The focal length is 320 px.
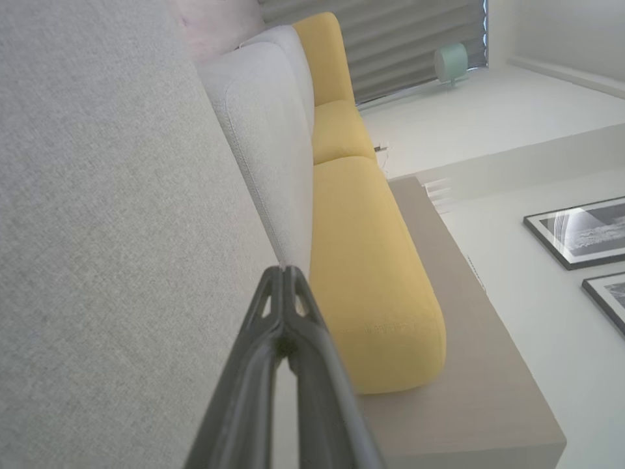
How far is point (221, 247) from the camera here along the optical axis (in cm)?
29.9

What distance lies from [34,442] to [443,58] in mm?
3595

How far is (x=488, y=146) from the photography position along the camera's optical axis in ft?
6.738

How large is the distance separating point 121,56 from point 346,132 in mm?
1820

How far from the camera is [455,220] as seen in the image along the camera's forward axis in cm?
196.8

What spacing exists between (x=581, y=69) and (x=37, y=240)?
3.566m

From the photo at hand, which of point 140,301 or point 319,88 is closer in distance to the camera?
point 140,301

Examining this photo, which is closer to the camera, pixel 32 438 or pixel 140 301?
pixel 32 438

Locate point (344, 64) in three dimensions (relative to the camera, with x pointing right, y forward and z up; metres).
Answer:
(0.257, 2.724, 1.411)

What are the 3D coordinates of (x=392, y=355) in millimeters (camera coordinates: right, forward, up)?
(202, 820, -309)

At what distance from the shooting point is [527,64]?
3.125 meters

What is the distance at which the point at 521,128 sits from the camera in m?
2.131

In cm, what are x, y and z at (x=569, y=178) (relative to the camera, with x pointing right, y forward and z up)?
(154.6, 203.8, 33.5)

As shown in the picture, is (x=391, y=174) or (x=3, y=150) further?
(x=391, y=174)

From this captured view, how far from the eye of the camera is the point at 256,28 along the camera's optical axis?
270.9 cm

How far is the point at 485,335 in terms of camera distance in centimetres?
102.8

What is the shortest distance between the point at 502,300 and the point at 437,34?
118.71 inches

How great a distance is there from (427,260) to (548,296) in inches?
20.86

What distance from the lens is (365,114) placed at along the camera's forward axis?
3271 mm

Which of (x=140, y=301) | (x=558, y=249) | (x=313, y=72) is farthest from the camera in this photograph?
(x=313, y=72)

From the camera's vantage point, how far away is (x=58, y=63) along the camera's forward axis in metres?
0.162

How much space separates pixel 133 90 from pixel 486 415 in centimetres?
102.4

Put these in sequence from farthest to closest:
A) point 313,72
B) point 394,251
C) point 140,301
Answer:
point 313,72 > point 394,251 > point 140,301
